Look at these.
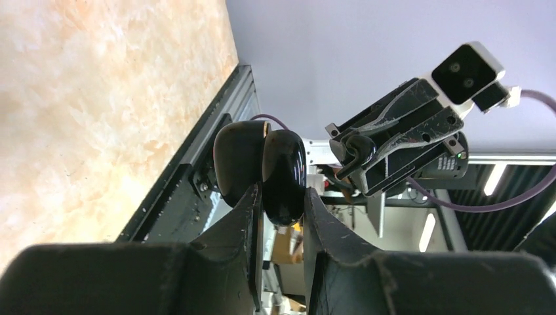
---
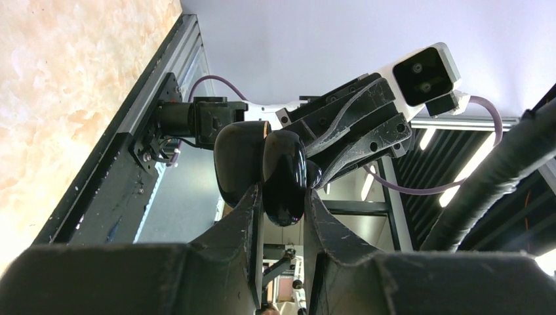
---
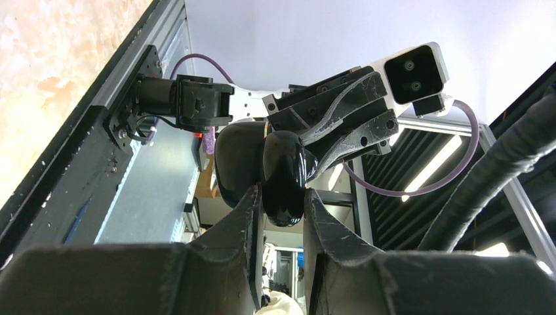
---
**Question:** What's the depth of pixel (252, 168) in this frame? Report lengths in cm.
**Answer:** 14.0

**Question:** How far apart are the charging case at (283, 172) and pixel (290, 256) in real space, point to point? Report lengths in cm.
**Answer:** 399.4

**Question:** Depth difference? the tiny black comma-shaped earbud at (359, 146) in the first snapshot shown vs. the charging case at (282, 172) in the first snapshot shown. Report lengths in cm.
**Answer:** 4.5

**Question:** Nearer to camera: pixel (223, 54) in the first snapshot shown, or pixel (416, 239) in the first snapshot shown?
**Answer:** pixel (223, 54) in the first snapshot shown

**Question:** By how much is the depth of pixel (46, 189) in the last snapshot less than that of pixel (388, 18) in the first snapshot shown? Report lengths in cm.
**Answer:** 32.5

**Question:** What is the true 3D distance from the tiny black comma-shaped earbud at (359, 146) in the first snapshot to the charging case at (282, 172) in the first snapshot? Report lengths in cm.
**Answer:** 6.7

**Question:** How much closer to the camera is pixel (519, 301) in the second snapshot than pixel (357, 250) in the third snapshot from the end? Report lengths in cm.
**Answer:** 3.9

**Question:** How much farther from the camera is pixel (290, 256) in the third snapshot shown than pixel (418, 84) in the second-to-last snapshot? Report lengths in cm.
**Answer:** 364.0

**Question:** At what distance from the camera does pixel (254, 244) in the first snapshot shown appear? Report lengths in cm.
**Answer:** 10.6

